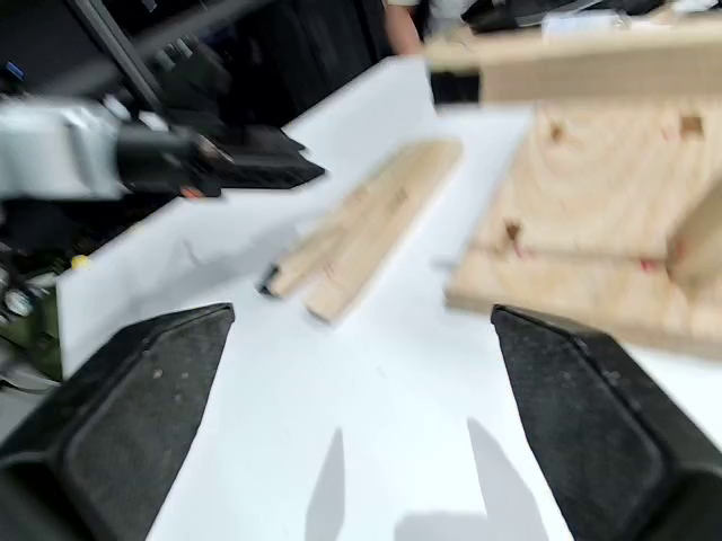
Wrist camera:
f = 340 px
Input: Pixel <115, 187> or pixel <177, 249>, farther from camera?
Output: Pixel <177, 249>
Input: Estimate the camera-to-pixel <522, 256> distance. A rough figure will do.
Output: 21 centimetres
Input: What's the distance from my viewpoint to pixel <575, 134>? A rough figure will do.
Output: 26 centimetres
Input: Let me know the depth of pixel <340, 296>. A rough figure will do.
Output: 26 centimetres
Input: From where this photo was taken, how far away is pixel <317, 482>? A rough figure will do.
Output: 18 centimetres
